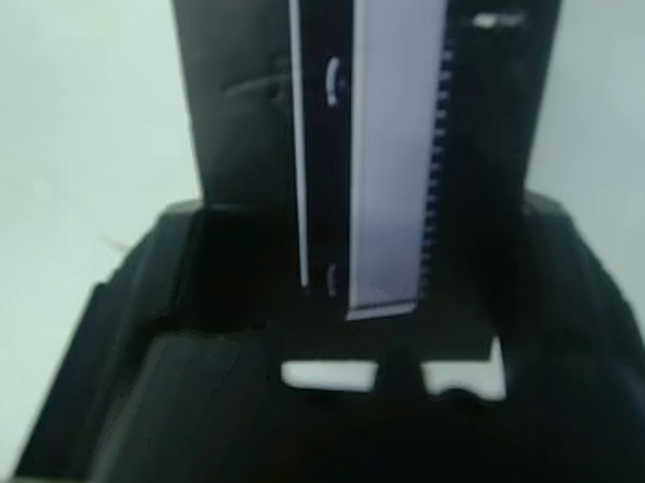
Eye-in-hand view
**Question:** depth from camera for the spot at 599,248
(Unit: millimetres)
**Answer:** Approx. 176 millimetres

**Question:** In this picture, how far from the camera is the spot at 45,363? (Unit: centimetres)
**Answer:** Approx. 17.6 centimetres

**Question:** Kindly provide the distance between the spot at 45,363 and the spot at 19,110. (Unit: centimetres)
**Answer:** Approx. 7.7 centimetres

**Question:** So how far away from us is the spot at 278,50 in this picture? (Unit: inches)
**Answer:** Approx. 3.1 inches

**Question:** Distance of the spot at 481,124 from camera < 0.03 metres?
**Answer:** No

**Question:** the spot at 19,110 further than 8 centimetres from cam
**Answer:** Yes

